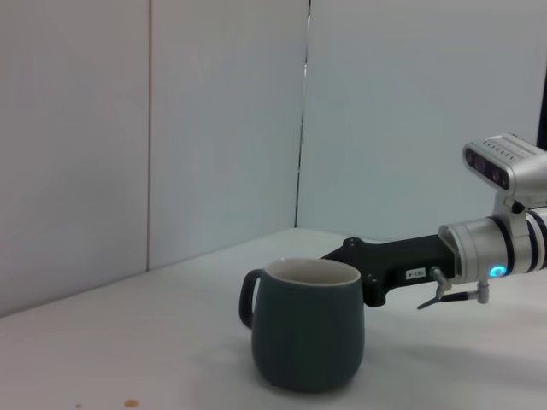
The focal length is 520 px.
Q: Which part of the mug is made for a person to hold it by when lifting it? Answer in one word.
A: Handle
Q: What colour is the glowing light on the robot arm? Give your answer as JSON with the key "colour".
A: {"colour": "blue"}
Q: Depth to the cup at (308, 328), please.
A: By my estimate, the cup at (308, 328) is 388 mm from the camera.
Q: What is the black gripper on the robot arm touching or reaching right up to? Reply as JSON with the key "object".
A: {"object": "mug"}
Q: how far the surface at (63, 328) from the surface at (357, 302)
A: Measured point to point, the surface at (63, 328) and the surface at (357, 302) are 282 mm apart.
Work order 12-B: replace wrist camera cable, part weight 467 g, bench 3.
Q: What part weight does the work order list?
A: The work order lists a part weight of 467 g.
Q: Say how far the surface at (532, 106) is from the cup at (308, 328).
A: The real-world distance between the surface at (532, 106) and the cup at (308, 328) is approximately 566 mm.
